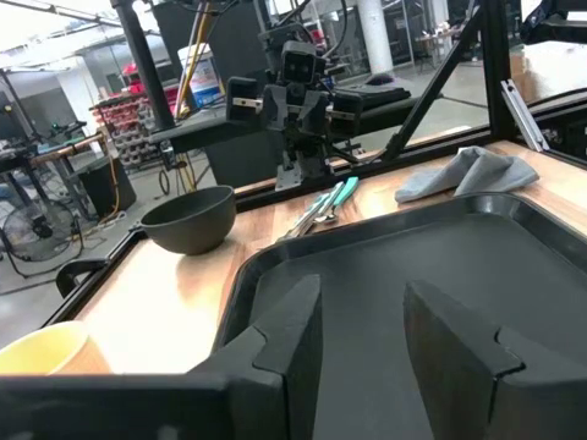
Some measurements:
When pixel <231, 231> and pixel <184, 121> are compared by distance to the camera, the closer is pixel <231, 231>.
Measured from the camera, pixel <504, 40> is 25.8 inches away.
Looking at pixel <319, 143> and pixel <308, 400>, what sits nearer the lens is pixel <308, 400>.
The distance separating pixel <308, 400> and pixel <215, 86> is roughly 59.9 inches.
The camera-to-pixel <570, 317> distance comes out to 10.9 inches.
